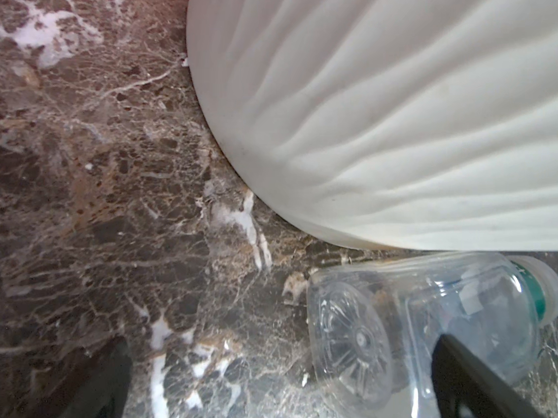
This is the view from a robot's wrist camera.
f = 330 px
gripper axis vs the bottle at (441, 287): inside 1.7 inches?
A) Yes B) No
B)
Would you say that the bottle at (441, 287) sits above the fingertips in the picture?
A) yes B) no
A)
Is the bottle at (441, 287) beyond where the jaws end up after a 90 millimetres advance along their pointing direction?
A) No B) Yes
A)
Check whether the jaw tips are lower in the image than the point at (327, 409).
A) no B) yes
A)
